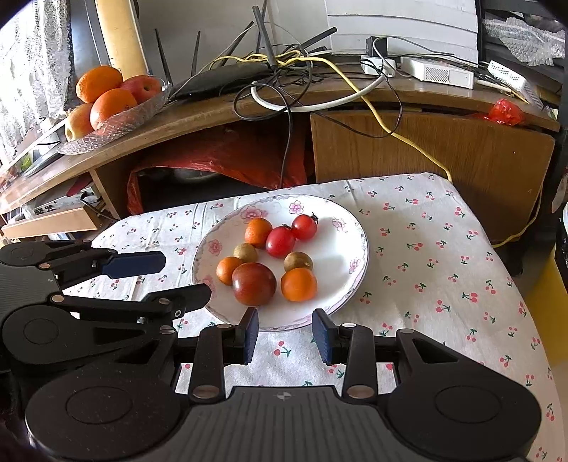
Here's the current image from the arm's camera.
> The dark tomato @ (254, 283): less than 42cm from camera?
yes
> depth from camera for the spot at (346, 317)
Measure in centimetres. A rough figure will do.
24cm
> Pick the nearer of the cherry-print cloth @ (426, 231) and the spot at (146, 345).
the spot at (146, 345)
